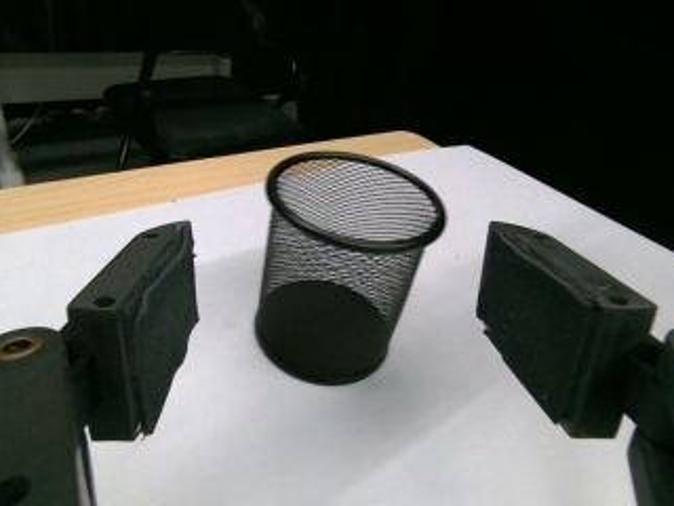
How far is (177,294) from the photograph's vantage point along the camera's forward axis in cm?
9.3

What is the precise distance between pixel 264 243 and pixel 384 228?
0.11 metres

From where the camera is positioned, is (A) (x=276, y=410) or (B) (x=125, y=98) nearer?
(A) (x=276, y=410)

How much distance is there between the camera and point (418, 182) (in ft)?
0.82

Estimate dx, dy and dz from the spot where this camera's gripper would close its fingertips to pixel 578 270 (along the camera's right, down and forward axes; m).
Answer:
(0.040, 0.001, -0.027)

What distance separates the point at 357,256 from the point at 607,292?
0.414 ft

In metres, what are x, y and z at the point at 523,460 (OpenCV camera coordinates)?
(0.095, 0.106, 0.239)

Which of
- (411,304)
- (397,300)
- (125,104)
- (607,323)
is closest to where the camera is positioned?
(607,323)

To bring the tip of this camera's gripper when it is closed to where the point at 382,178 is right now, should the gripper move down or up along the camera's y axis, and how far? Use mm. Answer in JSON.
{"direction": "up", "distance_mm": 44}

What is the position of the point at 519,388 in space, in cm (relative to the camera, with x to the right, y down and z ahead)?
(10.8, 8.1, 27.7)

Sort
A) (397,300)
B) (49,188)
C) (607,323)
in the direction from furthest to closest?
(49,188), (397,300), (607,323)

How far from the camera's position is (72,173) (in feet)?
5.00

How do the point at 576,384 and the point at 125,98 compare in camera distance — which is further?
the point at 125,98

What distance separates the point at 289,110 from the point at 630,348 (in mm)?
1418

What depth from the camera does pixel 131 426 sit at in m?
0.07

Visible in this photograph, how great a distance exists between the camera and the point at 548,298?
8.6cm

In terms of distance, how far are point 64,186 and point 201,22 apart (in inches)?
22.56

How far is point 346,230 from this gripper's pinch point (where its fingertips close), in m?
0.16

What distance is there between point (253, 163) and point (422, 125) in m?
0.84

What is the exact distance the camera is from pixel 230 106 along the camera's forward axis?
44.84 inches

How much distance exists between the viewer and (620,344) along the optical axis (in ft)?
0.25

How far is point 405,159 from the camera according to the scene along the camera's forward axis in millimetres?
514

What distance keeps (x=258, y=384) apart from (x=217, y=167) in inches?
11.39

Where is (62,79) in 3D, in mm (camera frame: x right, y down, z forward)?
(-854, -541, 1363)

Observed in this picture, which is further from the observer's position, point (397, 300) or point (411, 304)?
point (411, 304)

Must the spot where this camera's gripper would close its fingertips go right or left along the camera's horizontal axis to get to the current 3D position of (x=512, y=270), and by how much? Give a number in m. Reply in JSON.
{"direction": "right", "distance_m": 0.033}

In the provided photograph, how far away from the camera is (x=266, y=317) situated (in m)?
0.25
